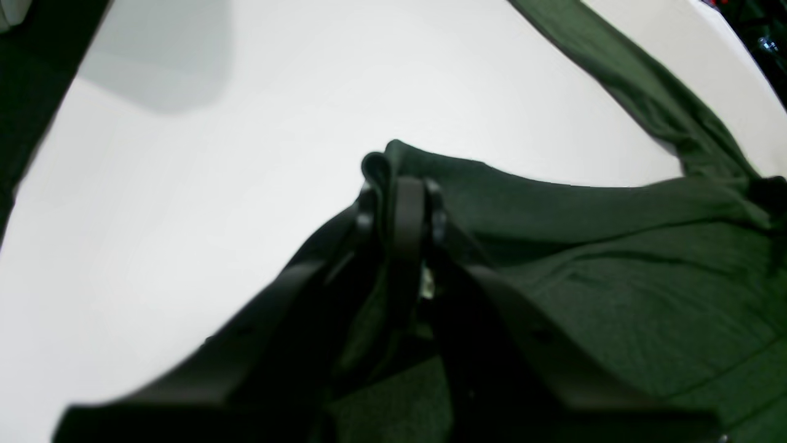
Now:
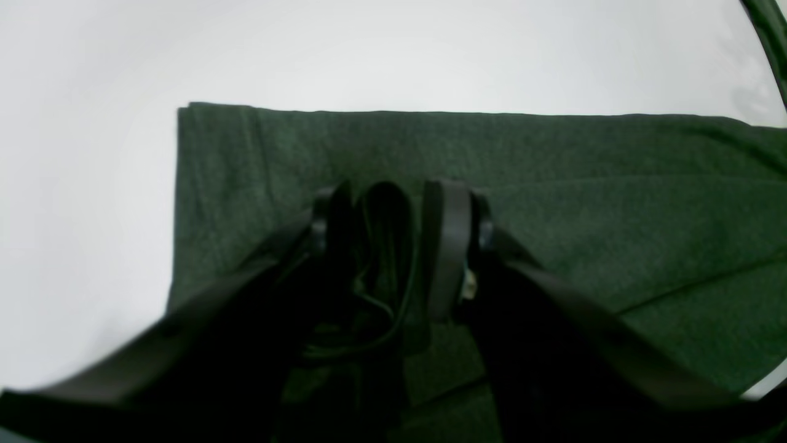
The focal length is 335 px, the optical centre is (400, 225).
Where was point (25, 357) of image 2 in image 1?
out of view
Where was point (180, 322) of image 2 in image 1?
on the gripper
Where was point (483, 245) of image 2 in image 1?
on the gripper
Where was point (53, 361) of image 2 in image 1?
out of view
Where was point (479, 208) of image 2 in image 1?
on the gripper
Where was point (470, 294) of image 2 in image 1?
on the gripper
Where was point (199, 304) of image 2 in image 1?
on the gripper
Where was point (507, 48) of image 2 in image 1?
hidden
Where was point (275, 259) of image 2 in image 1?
on the gripper
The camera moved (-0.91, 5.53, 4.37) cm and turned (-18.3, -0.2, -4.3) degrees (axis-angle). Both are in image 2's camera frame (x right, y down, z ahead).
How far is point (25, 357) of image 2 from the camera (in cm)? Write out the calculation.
In image 1: out of view, so can't triangulate
Depth ≈ 10.6 cm
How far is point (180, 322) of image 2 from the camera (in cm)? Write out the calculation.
In image 1: it moves with the camera, so can't triangulate
Depth ≈ 6.0 cm
